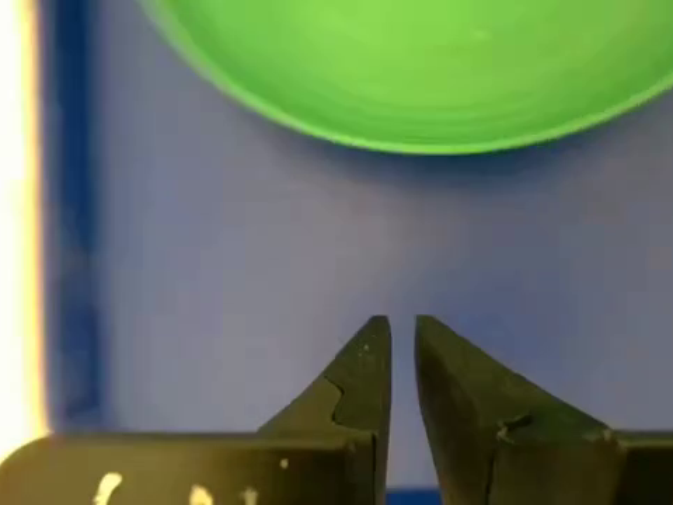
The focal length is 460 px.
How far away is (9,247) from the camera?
22.0cm

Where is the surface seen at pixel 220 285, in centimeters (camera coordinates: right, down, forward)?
(-4.8, 1.4, 19.3)

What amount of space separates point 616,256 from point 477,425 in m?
0.129

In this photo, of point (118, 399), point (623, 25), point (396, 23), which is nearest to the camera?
point (623, 25)

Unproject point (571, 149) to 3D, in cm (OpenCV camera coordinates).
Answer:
(8.7, -3.8, 16.3)

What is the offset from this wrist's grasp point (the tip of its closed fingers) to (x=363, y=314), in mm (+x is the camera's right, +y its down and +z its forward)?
(-5, 4, 70)

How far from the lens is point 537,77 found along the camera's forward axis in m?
0.159

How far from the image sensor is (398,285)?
0.576 ft

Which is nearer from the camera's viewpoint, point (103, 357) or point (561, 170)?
point (561, 170)

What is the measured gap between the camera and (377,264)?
178mm

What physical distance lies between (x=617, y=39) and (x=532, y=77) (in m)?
0.029

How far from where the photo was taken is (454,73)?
17.0 cm

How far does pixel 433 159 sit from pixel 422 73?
3.3cm

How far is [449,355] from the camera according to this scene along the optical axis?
0.078 meters

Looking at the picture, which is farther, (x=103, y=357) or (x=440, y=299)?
(x=103, y=357)

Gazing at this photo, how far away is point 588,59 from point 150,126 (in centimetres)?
17.6

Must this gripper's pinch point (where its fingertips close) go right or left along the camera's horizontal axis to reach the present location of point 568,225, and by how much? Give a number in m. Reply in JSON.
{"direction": "right", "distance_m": 0.069}

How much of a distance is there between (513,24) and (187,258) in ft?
0.525

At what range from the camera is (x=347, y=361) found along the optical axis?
7.7cm

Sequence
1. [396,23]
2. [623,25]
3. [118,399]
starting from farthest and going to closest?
[118,399]
[396,23]
[623,25]

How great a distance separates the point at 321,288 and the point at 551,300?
87 mm

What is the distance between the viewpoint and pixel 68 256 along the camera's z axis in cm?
20.5

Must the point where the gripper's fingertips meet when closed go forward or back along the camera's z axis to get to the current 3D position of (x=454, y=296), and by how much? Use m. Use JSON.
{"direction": "forward", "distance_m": 0.062}

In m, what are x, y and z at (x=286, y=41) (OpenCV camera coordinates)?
(-0.019, -0.082, 0.177)

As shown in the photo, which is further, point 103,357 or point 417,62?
point 103,357

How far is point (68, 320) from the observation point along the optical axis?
202 millimetres

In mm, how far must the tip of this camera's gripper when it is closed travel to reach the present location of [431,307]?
67
